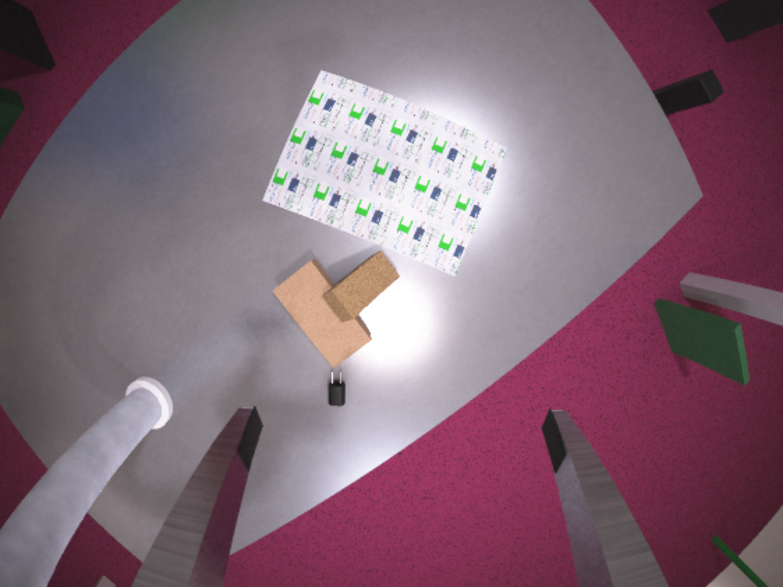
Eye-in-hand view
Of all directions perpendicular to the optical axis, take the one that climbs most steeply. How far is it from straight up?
~80°
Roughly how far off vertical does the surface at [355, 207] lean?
~90°
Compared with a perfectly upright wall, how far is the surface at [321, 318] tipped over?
~90°
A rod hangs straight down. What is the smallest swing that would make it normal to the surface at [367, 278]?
~34°
